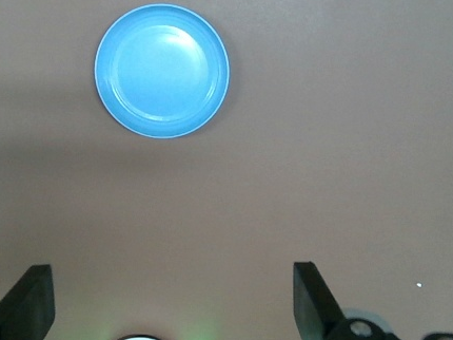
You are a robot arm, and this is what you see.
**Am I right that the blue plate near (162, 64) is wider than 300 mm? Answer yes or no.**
No.

